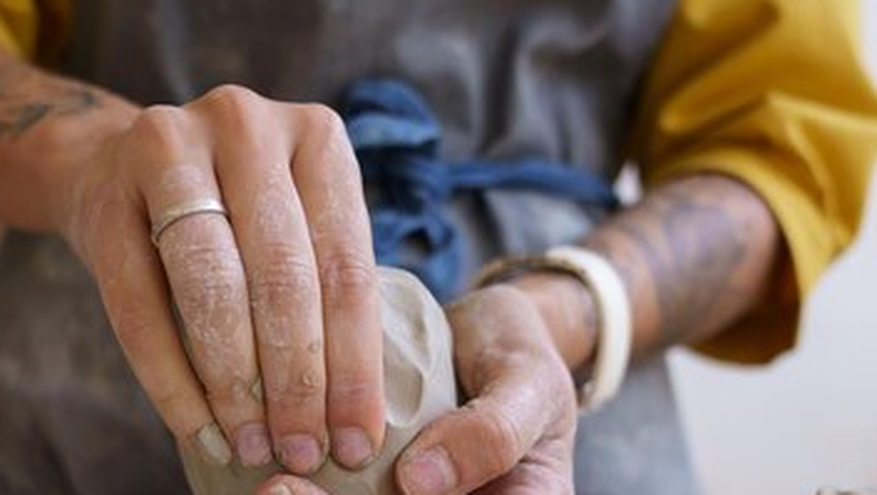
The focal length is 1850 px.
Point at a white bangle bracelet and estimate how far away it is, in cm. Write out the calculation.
Location: (602, 304)
Endpoints: (545, 252), (624, 379)
Span in pixels = sqrt((624 - 545)**2 + (379 - 252)**2) = 150 px
Actual span ~ 4.5 cm
Distance from the camera = focal length * actual span / span in pixels = 1850 * 4.5 / 150 = 55.5 cm
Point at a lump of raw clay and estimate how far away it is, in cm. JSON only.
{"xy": [406, 414], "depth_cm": 43.9}
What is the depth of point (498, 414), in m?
0.43
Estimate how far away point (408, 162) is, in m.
0.58
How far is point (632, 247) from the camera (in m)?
0.59
